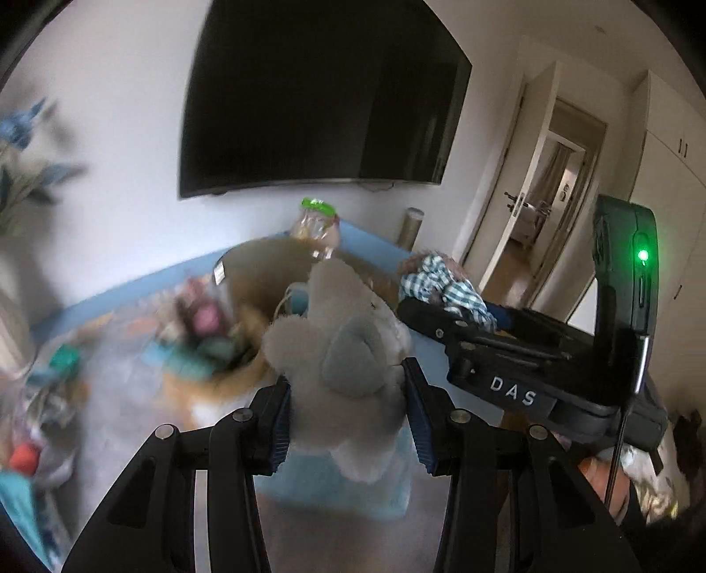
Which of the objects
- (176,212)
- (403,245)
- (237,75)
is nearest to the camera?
(237,75)

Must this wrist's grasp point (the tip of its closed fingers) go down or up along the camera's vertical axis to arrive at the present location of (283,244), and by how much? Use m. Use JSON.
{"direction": "up", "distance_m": 0.118}

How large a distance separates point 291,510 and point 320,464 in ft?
0.188

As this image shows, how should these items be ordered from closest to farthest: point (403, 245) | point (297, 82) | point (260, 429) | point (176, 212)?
point (260, 429) → point (297, 82) → point (176, 212) → point (403, 245)

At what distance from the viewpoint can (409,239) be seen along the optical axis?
1.147 meters

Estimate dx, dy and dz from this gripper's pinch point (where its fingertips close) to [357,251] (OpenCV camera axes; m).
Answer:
(0.016, -0.127, 0.457)

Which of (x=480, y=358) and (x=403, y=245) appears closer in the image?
(x=480, y=358)

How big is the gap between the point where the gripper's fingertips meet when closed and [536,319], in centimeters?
13.7

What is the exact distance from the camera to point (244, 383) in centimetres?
16.1

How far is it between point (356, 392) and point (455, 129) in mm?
1098

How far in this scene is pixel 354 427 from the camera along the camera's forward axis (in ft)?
0.327

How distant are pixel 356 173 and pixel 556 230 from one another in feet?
12.847

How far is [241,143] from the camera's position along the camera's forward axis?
32.4cm

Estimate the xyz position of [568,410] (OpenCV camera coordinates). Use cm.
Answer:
(8.6, 4.6, 7.4)

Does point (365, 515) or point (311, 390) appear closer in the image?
point (311, 390)

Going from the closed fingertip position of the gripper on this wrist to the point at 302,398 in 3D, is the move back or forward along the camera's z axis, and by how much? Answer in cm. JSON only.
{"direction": "back", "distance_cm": 3.2}

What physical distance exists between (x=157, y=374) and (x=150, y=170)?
306 mm

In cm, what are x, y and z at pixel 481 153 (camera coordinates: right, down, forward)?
(97.6, -104.1, 165.5)

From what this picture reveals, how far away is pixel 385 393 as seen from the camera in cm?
10.5

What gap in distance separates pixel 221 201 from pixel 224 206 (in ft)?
0.045

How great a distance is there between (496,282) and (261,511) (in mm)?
3330

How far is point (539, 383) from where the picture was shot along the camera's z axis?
83 mm

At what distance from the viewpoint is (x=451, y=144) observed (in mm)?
899

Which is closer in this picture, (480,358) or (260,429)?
(260,429)

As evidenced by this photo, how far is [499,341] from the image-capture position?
0.119m

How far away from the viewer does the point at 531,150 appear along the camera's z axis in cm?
128.1

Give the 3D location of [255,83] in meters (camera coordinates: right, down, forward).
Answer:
(-0.133, -0.293, 0.278)
